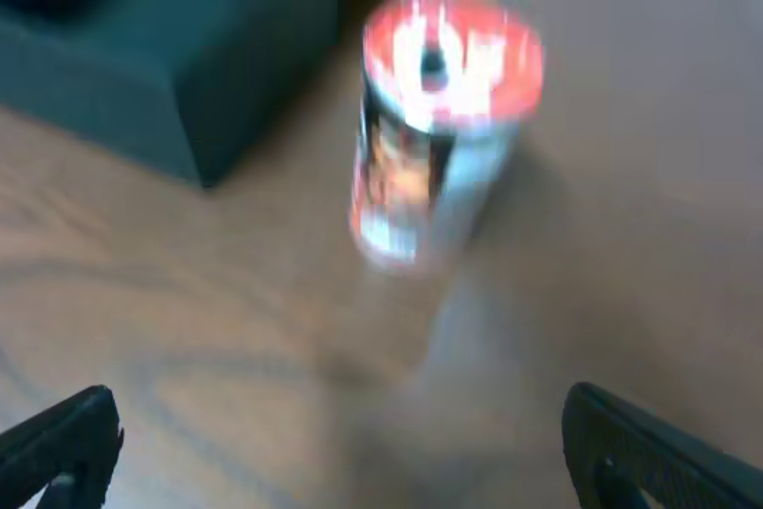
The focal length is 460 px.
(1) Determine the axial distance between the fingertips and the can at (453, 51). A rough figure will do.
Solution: 12 centimetres
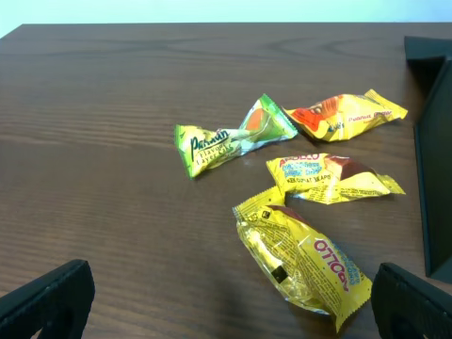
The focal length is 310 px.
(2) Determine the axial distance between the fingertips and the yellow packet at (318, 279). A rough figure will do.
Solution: 8 centimetres
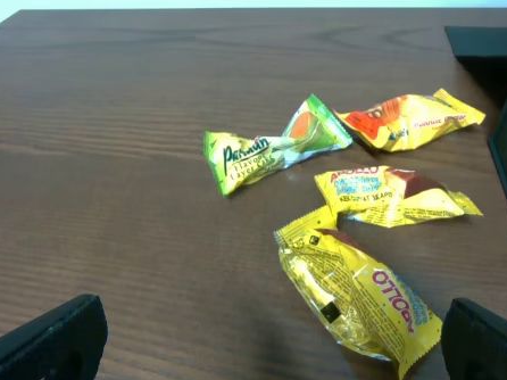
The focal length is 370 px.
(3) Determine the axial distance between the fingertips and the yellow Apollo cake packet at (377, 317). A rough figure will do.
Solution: 8 centimetres
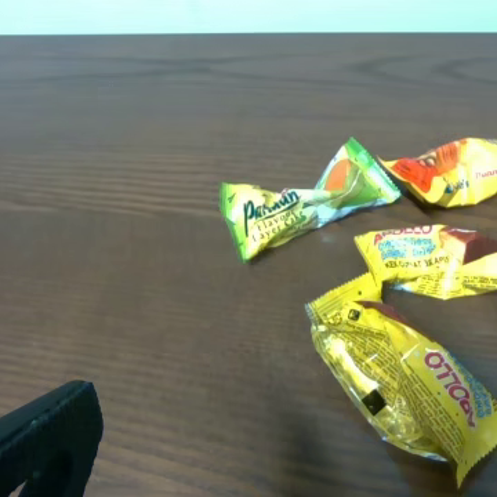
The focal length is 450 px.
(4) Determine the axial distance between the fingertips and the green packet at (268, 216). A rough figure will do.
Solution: 20 centimetres
